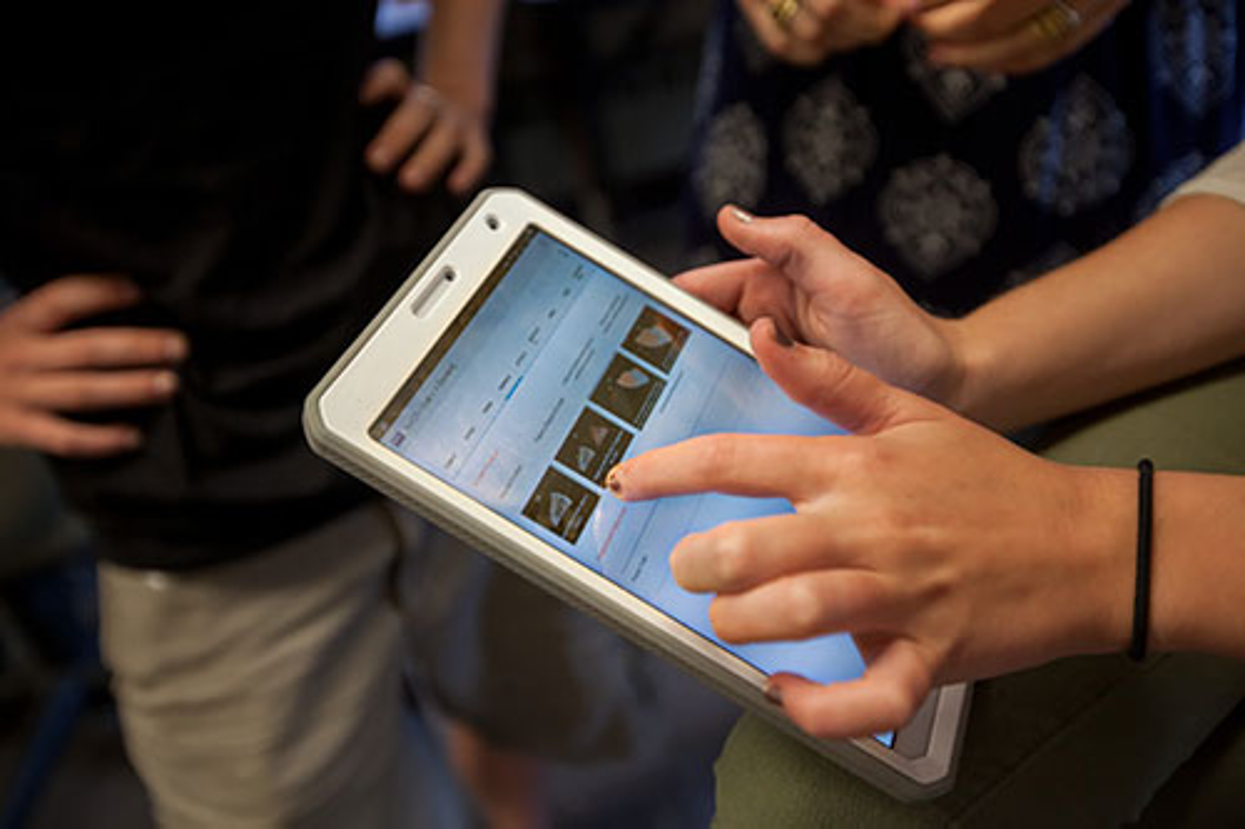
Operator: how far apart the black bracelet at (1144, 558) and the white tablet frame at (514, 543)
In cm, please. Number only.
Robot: 17.4
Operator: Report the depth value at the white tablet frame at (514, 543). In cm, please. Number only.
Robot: 26.8
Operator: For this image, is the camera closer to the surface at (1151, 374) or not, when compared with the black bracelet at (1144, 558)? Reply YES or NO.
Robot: NO.
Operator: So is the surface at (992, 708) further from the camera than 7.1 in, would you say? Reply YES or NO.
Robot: YES.
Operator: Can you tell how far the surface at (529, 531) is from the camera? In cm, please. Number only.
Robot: 27.3
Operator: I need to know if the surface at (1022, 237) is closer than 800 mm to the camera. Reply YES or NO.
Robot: YES.
